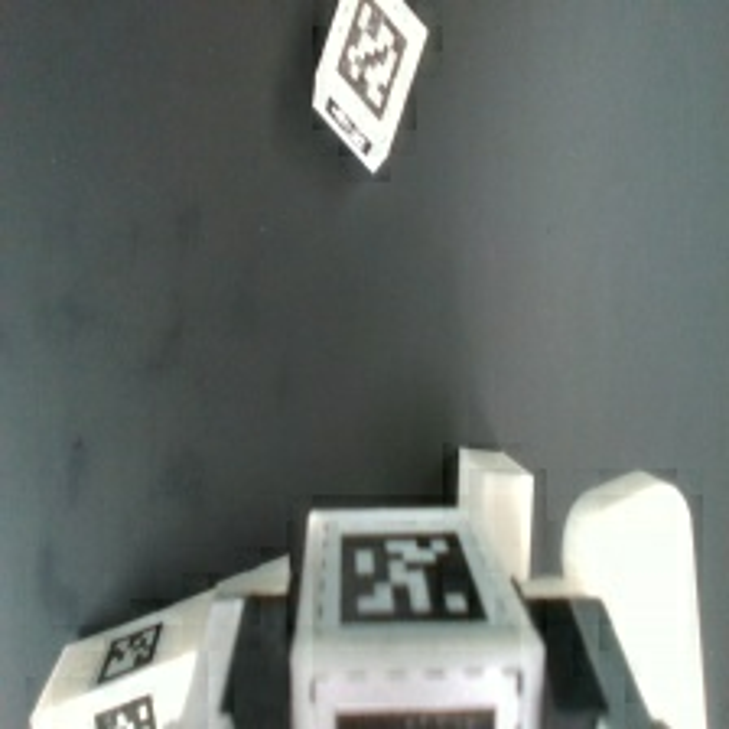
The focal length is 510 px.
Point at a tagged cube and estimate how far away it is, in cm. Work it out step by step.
Pixel: (372, 50)
Edges: (319, 63), (405, 92)
Apparent span = √((405 − 319)² + (92 − 63)²) = 91 px
True span ≈ 3.2 cm
Distance = focal length × true span / apparent span = 510 × 3.2 / 91 = 17.9 cm
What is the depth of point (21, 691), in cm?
20.6
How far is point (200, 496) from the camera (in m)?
0.214
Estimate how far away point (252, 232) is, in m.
0.213
